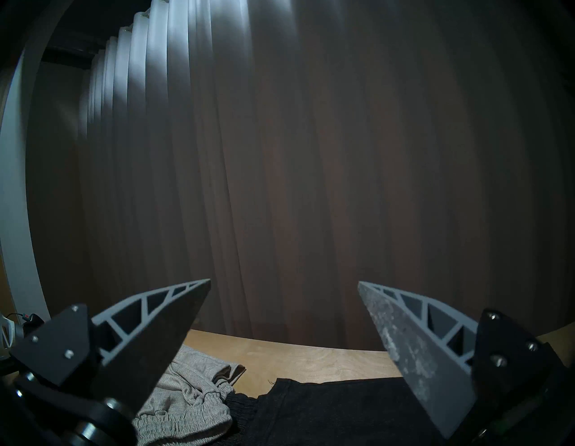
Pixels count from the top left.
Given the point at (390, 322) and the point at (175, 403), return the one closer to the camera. The point at (390, 322)
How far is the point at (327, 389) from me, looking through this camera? 26.6 cm
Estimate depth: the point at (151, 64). 122.0 cm
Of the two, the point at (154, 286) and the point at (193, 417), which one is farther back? The point at (154, 286)
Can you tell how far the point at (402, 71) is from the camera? 70.0 cm
